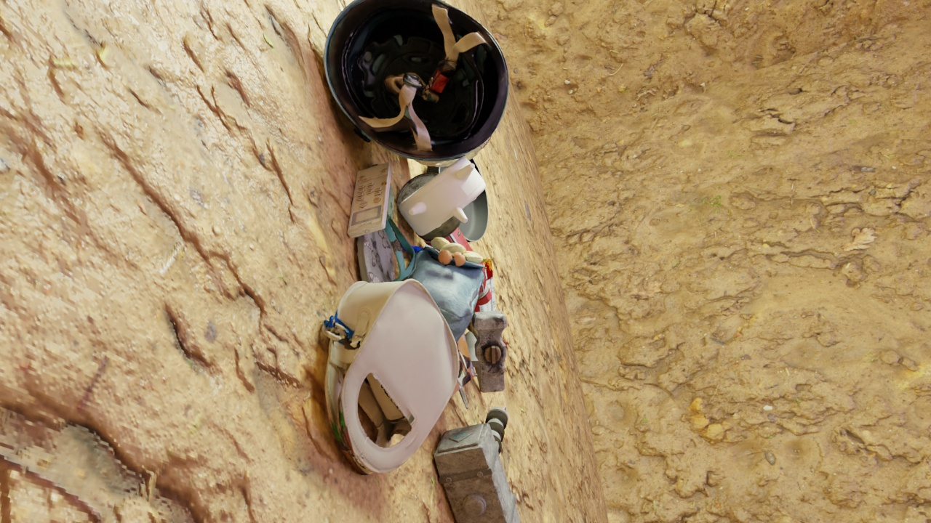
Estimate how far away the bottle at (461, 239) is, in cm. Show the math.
Edge pixels: (459, 228), (493, 310)
Physical size: about 15.9 cm
Size in the image = sqrt((493 - 459)^2 + (310 - 228)^2) = 89 px
Focal length: about 670 px
Depth = focal length * physical size / size in the image = 670 * 15.9 / 89 = 119.7 cm
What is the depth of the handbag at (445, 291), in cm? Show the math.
Edge pixels: (483, 266), (456, 341)
Physical size: about 12.0 cm
Size in the image = sqrt((483 - 456)^2 + (341 - 266)^2) = 80 px
Depth = focal length * physical size / size in the image = 670 * 12.0 / 80 = 100.5 cm
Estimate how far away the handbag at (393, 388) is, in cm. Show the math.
Edge pixels: (388, 281), (388, 472)
Physical size: about 21.6 cm
Size in the image = 472 - 281 = 191 px
Depth = focal length * physical size / size in the image = 670 * 21.6 / 191 = 75.8 cm
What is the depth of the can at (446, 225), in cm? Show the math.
Edge pixels: (417, 175), (446, 237)
Physical size: about 11.4 cm
Size in the image = sqrt((446 - 417)^2 + (237 - 175)^2) = 68 px
Depth = focal length * physical size / size in the image = 670 * 11.4 / 68 = 112.3 cm
